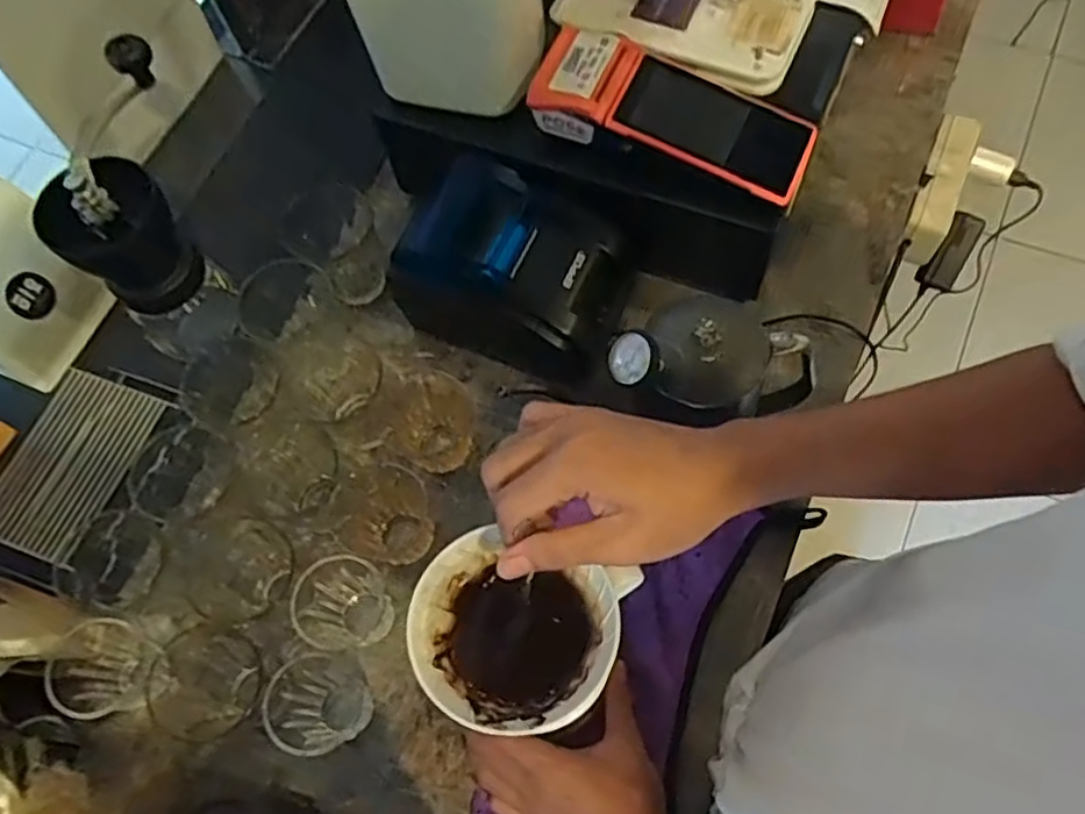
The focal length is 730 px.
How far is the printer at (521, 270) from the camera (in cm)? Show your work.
Edges: (401, 233), (606, 336)
True size ≈ 19.3 cm
Apparent size = sqrt((606 - 401)^2 + (336 - 233)^2) = 229 px
Distance from the camera = focal length * true size / apparent size = 730 * 19.3 / 229 = 61.5 cm
